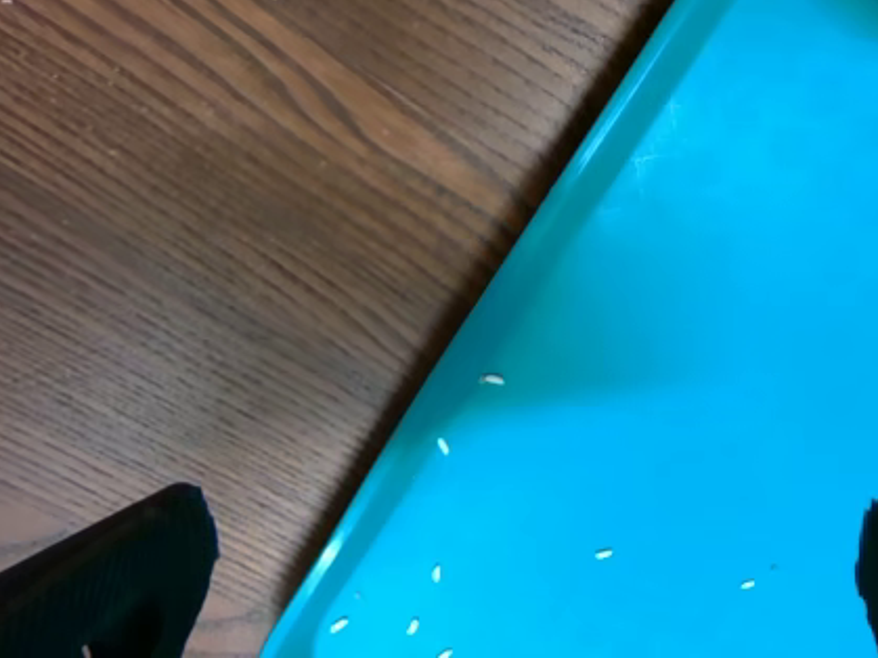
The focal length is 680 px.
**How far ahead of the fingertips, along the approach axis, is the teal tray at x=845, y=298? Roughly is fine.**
about 0.12 metres

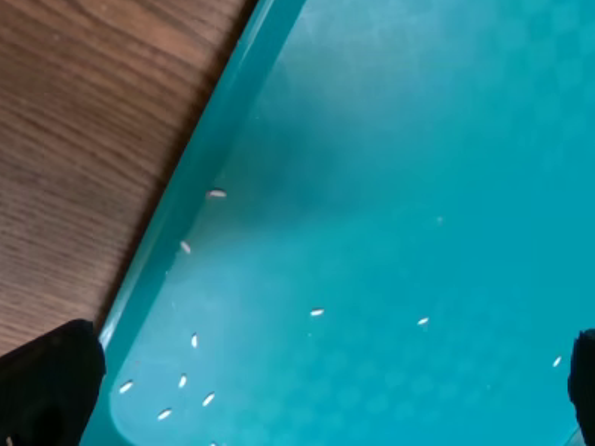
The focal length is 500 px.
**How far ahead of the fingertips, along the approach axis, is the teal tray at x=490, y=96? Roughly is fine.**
about 0.13 metres

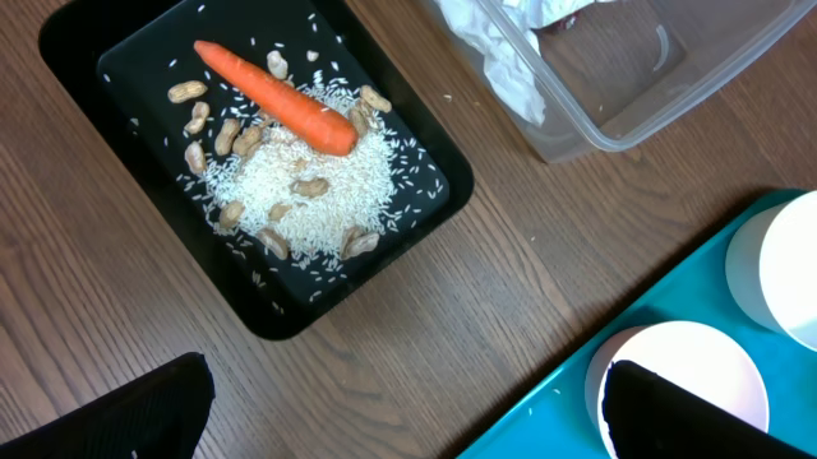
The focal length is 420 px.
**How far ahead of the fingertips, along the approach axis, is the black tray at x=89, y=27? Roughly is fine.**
about 0.26 metres

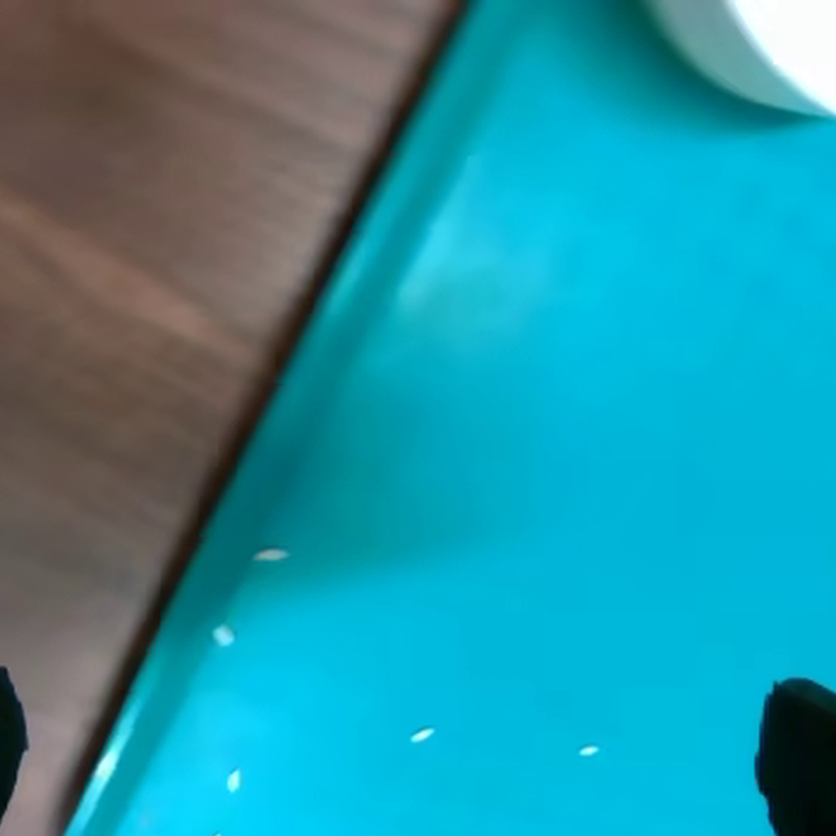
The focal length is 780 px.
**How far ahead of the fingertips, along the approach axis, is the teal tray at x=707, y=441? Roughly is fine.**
about 0.13 metres

